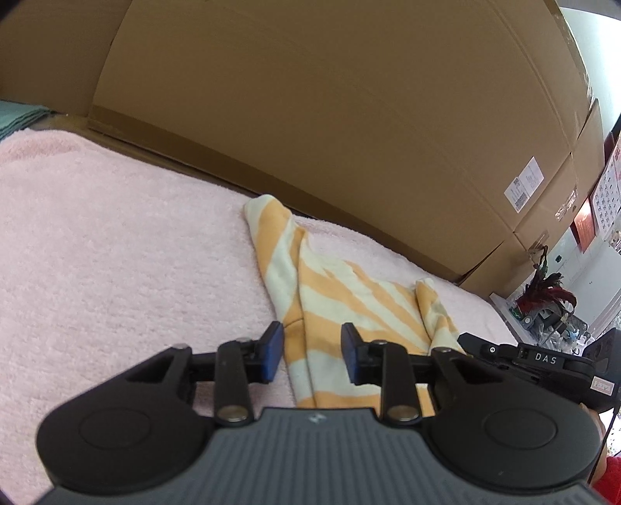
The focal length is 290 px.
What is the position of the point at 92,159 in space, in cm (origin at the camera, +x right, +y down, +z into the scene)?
(-19.1, -8.3, 17.9)

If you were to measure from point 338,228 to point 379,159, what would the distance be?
0.10 m

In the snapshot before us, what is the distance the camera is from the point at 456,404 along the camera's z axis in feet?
0.20

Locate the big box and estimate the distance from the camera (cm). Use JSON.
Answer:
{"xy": [311, 117], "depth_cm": 28.8}

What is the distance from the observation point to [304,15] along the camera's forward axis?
21.1 centimetres

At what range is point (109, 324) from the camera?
108mm

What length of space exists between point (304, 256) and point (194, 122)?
191 mm

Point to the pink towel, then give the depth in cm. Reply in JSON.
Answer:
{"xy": [116, 241], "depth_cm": 14.6}

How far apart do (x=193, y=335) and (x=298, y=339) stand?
0.196 ft

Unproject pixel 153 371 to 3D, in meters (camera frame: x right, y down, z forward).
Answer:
(-0.053, 0.036, 0.078)

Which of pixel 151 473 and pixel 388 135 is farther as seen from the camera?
pixel 388 135

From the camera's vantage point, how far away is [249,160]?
311 millimetres

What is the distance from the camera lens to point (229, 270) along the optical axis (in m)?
0.19

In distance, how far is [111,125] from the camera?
0.771 ft

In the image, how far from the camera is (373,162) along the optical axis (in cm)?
33.9

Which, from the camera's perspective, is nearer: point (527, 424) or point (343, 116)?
point (527, 424)

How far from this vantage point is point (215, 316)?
15.4 centimetres

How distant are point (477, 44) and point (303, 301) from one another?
0.36 metres
